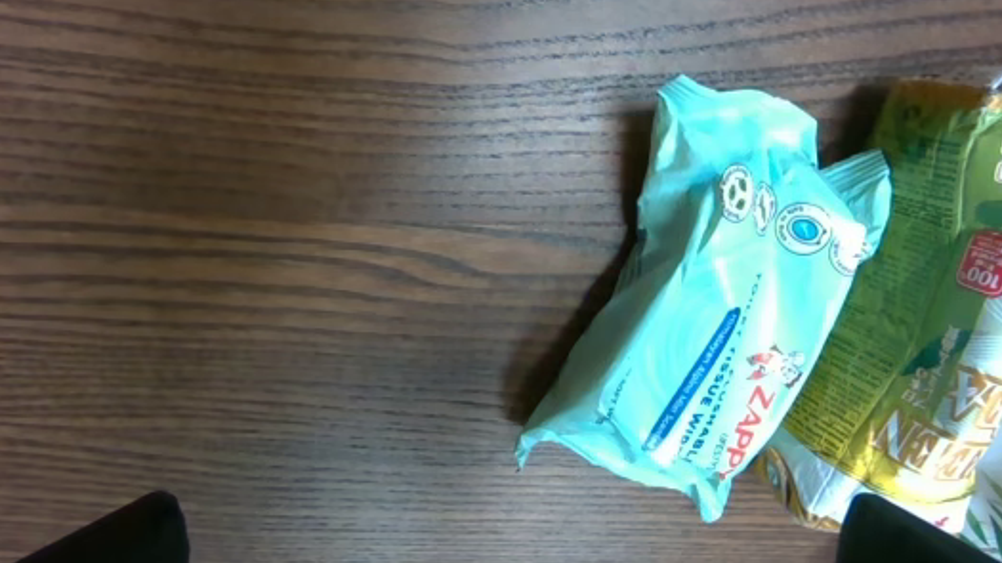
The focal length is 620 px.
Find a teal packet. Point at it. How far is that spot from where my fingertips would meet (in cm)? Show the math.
Where the fingertips would meet: at (494, 528), depth ~ 9.5 cm
Teal packet: at (691, 361), depth ~ 17.2 cm
Ahead = object depth - fingertip depth = 17.2 - 9.5 = 7.7 cm
Right of the fingertips ~ 5.4 cm
Down from the fingertips ~ -1.9 cm
Total distance = sqrt(ahead**2 + right**2 + down**2) = sqrt(7.7**2 + 5.4**2 + (-1.9)**2) = 9.6 cm
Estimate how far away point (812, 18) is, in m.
0.179
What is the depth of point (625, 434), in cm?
17.9
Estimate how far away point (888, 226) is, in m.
0.175
